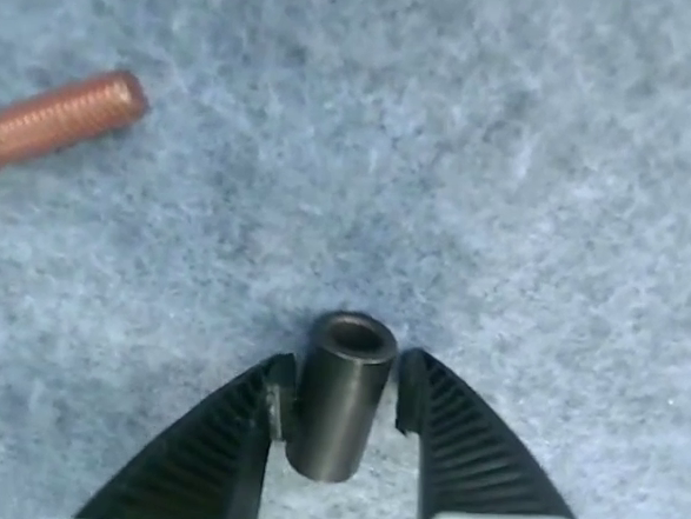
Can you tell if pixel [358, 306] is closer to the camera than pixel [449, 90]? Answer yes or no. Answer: No.
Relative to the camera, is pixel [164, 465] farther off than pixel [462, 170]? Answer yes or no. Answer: No.
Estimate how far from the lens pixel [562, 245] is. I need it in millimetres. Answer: 120
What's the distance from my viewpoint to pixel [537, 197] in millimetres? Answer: 115
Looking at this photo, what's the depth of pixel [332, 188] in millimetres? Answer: 118
